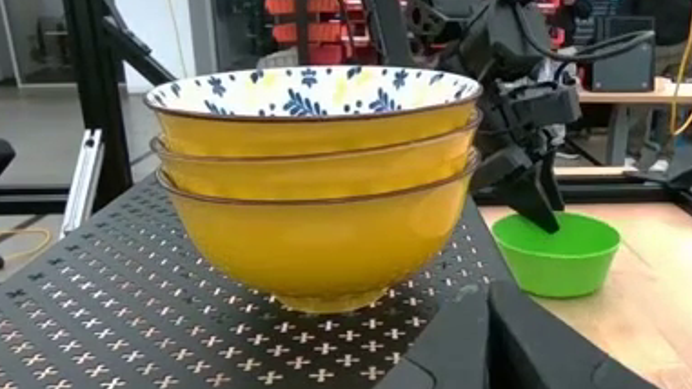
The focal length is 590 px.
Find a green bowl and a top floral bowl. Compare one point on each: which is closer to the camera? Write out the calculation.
Green bowl: at (558, 262), depth ≈ 52.2 cm
Top floral bowl: at (251, 126), depth ≈ 16.9 cm
Compare the depths: 16.9 < 52.2
Answer: top floral bowl
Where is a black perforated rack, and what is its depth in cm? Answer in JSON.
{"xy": [118, 337], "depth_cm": 21.4}
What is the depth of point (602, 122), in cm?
326.7
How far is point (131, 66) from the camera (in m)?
0.762
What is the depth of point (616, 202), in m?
0.838
